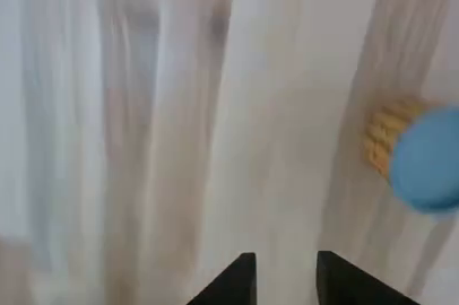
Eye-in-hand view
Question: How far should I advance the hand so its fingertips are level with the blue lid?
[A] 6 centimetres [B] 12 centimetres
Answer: B

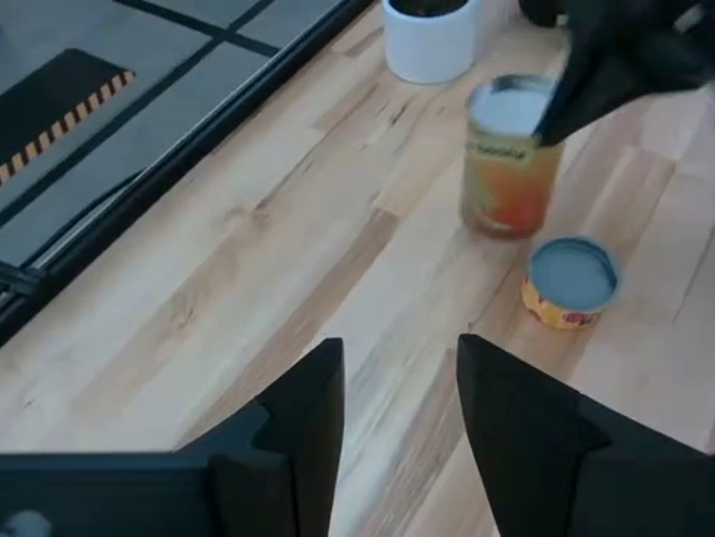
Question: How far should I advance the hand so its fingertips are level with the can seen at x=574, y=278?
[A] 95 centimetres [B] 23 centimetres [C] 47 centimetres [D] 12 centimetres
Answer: B

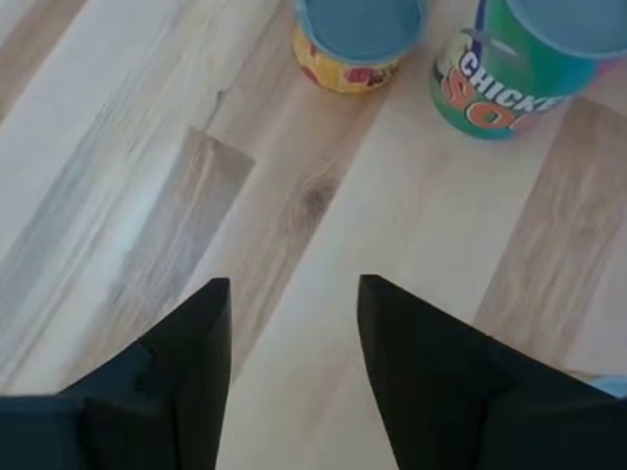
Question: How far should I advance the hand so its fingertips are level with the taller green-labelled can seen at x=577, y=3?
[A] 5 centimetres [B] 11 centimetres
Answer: B

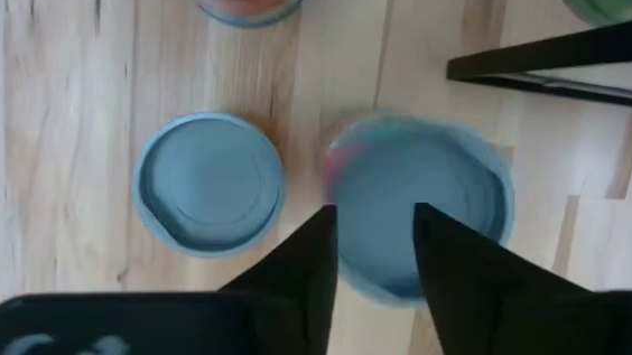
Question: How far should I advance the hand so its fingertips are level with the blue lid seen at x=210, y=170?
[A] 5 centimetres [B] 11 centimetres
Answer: A

